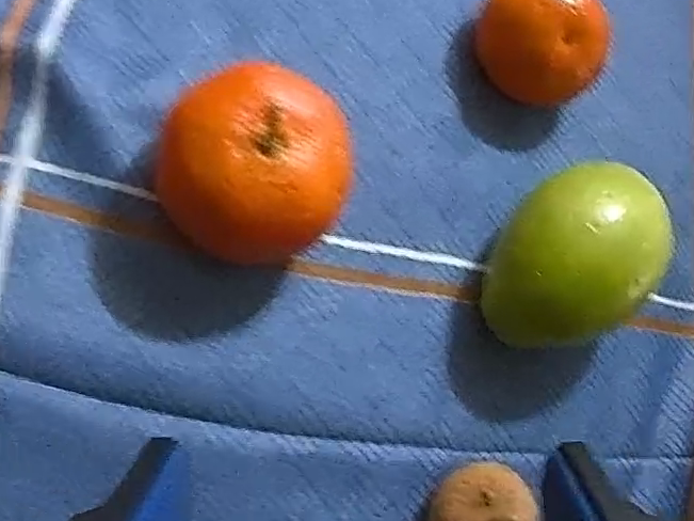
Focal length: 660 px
Which way in the image, up or down, should the robot move the orange seen at (252,166) to put it at the small brown fruit seen at (483,512)? down
The orange seen at (252,166) is fixed in place; which horizontal direction should the small brown fruit seen at (483,512) be shifted to reach it? left
relative to the green fruit seen at (590,242), is the small brown fruit seen at (483,512) left or right in the picture? left
